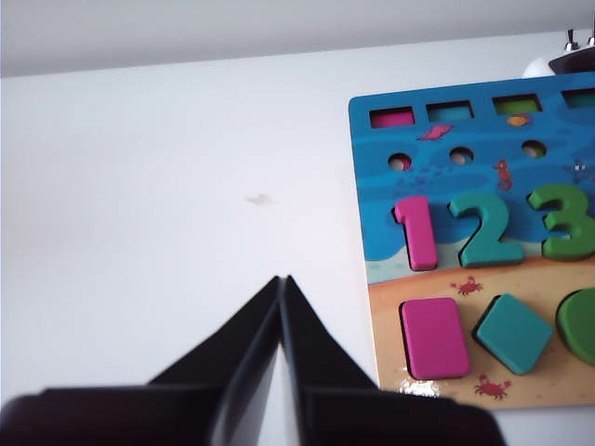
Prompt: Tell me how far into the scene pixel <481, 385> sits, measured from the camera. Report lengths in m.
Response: 0.175 meters

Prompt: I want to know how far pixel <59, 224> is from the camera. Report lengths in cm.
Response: 30.9 centimeters

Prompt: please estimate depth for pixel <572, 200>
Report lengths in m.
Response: 0.207 meters

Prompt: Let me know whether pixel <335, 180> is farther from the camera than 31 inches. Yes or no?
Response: no

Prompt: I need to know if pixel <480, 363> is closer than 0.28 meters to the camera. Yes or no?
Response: yes

